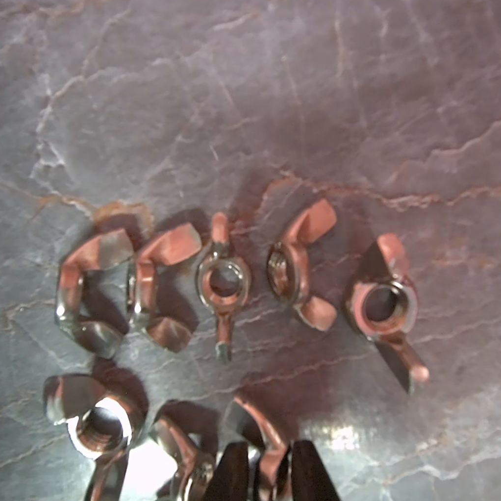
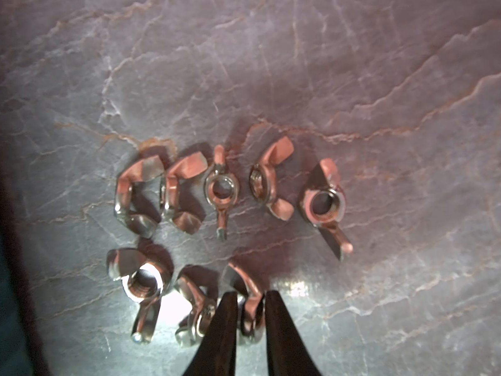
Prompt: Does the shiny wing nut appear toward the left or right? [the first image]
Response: Right.

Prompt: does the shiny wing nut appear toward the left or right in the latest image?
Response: Right.

